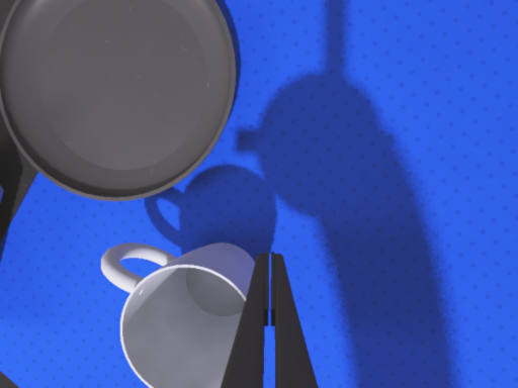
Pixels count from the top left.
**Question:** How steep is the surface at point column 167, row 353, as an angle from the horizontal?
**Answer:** 87 deg

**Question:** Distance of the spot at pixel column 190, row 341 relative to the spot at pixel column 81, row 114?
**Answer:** 19 cm

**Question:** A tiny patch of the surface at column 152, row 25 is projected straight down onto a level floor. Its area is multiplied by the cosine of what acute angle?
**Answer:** 0 deg

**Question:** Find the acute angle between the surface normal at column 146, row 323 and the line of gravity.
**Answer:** 87 deg

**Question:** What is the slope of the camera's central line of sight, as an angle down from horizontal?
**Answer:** 84 deg

